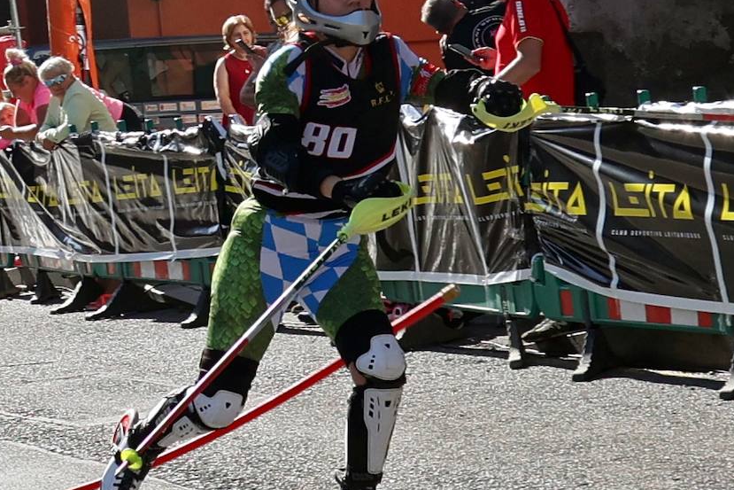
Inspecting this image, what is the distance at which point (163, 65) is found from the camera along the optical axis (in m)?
21.6

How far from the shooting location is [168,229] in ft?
42.0

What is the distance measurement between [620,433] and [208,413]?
2.56 m

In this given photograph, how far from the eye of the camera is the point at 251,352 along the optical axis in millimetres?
5557

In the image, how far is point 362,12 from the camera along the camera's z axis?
535 cm

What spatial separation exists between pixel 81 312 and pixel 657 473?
24.7 ft

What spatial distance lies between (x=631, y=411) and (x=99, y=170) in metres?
6.59

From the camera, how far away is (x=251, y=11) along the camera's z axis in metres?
28.9

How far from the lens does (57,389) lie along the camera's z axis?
31.5 ft

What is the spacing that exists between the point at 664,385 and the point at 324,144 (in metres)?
3.70

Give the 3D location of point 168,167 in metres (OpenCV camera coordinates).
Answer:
(-1.45, -0.57, 12.74)

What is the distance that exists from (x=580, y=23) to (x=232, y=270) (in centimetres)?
1039

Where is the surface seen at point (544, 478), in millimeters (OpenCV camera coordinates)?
(682, 898, 6722)

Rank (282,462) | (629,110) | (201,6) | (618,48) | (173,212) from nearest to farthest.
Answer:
(282,462)
(629,110)
(173,212)
(618,48)
(201,6)

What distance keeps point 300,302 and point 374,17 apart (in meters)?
0.93

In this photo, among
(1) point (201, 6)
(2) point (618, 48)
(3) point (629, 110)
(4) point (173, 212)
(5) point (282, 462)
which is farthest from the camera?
(1) point (201, 6)

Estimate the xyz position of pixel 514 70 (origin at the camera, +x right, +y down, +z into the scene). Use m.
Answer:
(0.82, -0.96, 9.69)

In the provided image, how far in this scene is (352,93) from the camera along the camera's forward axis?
544 centimetres

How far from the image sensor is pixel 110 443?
7.95 m

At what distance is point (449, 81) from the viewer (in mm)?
5684

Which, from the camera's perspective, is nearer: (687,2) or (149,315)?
(149,315)

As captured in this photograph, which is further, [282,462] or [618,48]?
[618,48]

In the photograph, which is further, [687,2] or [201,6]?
[201,6]
